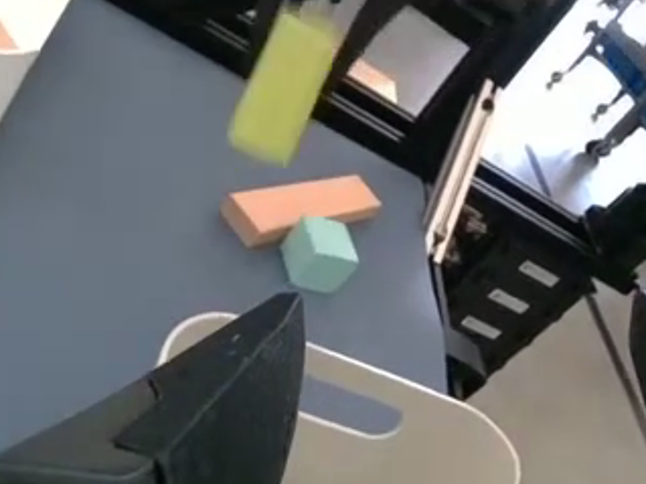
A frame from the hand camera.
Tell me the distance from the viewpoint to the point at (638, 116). roughly 396.6 centimetres
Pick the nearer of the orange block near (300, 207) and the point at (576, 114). the orange block near (300, 207)
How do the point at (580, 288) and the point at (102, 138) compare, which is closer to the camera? the point at (102, 138)
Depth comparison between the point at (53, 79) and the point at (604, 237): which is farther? the point at (604, 237)
